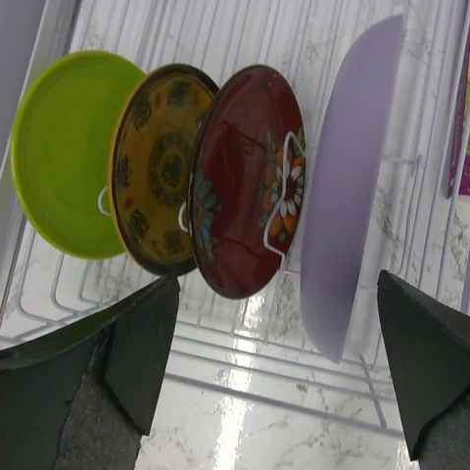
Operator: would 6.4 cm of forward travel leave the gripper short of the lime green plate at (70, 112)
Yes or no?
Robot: Yes.
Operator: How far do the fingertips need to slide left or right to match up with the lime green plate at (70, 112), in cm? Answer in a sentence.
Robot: For the fingers to line up with the lime green plate at (70, 112), the hand should shift 14.1 cm left.
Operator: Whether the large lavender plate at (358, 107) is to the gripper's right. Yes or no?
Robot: Yes.
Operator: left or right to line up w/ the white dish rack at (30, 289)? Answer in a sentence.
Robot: In the photo, the white dish rack at (30, 289) is found to the left of the gripper.
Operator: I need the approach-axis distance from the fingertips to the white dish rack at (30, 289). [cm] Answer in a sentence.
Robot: Along the gripper's pointing direction, the white dish rack at (30, 289) lies ahead of the fingertips by 11.2 cm.
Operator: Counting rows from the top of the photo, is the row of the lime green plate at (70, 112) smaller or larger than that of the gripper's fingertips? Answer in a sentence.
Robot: The row number is smaller for the lime green plate at (70, 112).
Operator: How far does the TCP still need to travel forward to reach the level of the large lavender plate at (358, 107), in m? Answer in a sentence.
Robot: The axial distance from the jaws to the large lavender plate at (358, 107) is 0.066 m.
